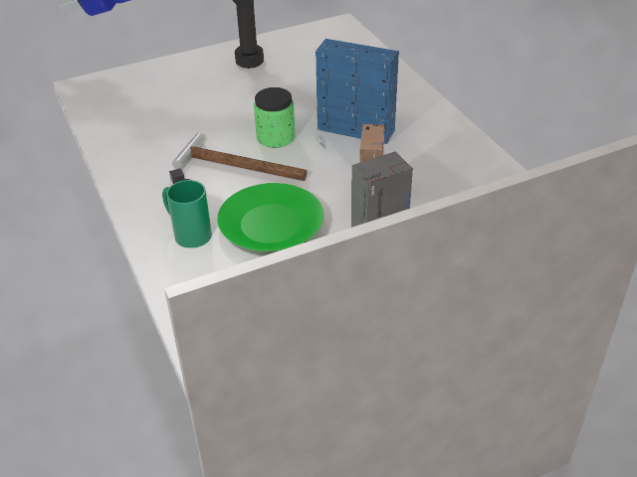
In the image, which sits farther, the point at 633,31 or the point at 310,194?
the point at 633,31

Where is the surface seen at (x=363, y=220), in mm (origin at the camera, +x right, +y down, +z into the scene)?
(84, -34, 1502)

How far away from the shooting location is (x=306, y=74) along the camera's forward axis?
2042mm

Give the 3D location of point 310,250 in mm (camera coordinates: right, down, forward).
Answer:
(-12, 17, 1105)

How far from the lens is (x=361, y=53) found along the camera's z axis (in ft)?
5.587

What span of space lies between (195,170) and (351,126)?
14.26 inches

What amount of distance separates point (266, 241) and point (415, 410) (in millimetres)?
425

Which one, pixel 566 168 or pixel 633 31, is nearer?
pixel 566 168

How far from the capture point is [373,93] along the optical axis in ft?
5.676

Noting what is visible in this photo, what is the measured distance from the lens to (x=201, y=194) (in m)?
1.542

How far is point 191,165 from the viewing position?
69.14 inches

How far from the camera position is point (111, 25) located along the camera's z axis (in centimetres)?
371.5

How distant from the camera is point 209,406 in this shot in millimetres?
1214

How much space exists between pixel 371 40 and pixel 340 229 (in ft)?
2.574

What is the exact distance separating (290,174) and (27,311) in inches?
42.75

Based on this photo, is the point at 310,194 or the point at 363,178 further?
the point at 310,194

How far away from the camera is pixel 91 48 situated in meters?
3.554

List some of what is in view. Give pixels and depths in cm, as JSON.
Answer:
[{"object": "box", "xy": [355, 87], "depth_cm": 173.8}, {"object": "mug", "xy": [188, 215], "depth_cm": 149.9}]
